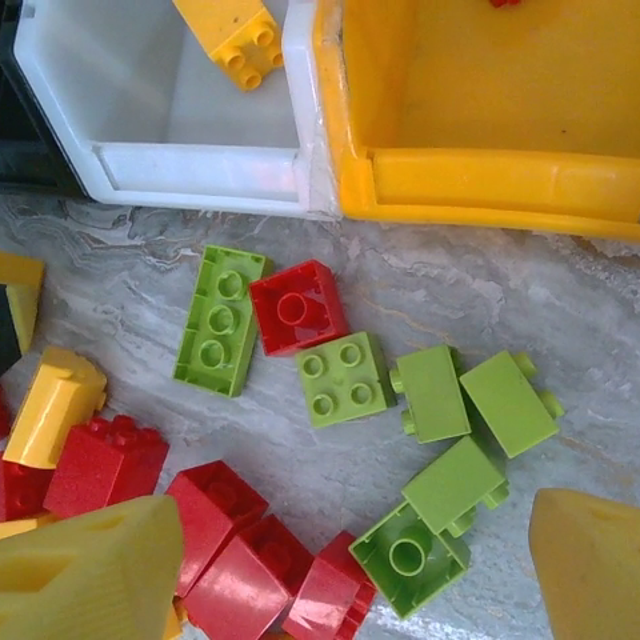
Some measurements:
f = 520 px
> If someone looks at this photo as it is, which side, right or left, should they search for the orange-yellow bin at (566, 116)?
Right
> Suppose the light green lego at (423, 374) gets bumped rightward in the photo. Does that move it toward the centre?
No
